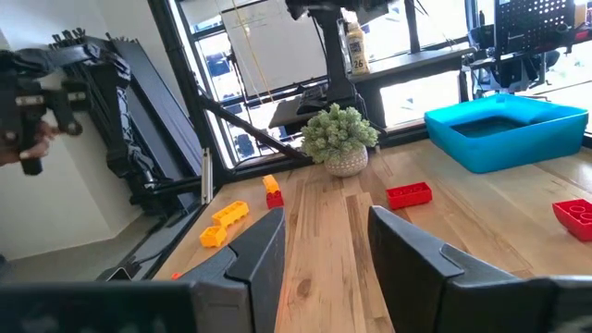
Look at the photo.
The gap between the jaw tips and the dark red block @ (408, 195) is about 0.387 m.
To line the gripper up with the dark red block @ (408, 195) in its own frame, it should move 0.155 m to the right and 0.147 m down.
